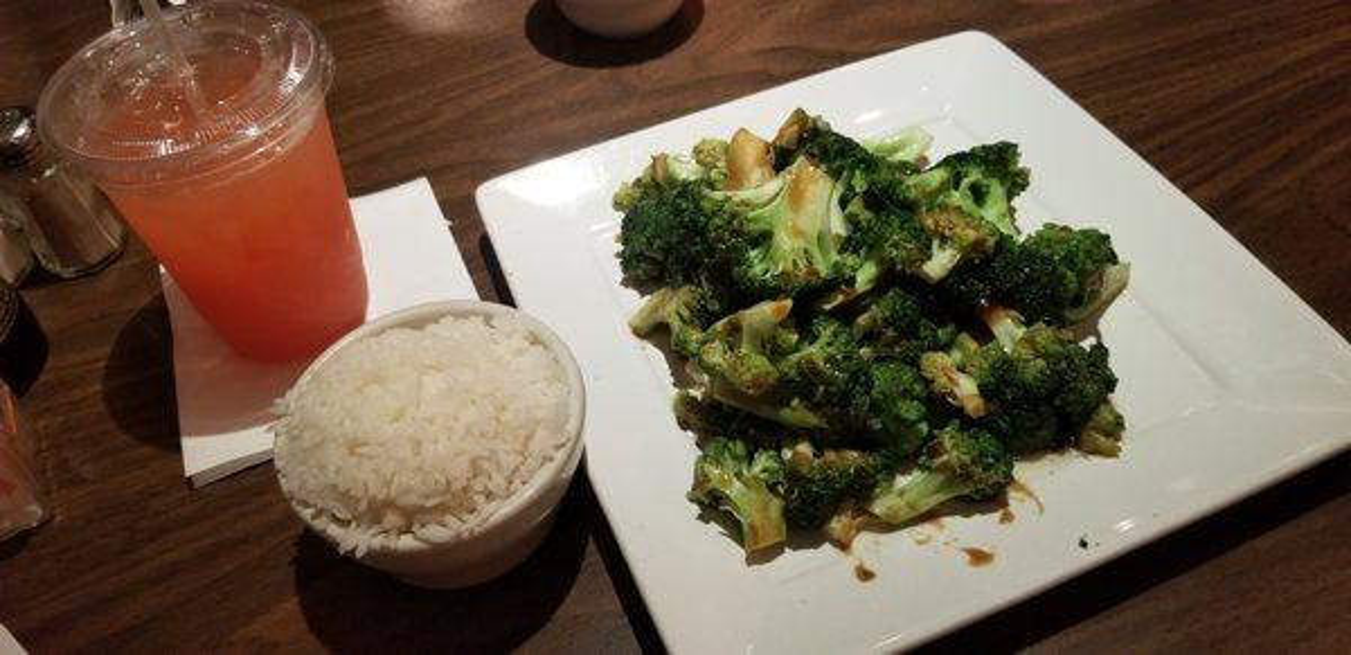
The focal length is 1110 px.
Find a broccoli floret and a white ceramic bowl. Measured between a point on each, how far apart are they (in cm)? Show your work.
Broccoli floret: pixel (946, 476), depth ≈ 39.3 cm
White ceramic bowl: pixel (510, 514), depth ≈ 35.4 cm
Gap across the image ≈ 14.9 cm
Depth gap = 39.3 - 35.4 = 3.9 cm
Total distance = √(gap across the image² + depth gap²) = √(14.9² + 3.9²) = 15.4 cm
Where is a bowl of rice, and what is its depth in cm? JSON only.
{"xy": [433, 442], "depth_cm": 35.9}
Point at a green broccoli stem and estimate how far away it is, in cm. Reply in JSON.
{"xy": [917, 496], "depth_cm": 39.5}
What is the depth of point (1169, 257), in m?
0.462
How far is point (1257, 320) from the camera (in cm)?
43.2
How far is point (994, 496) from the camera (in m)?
0.398
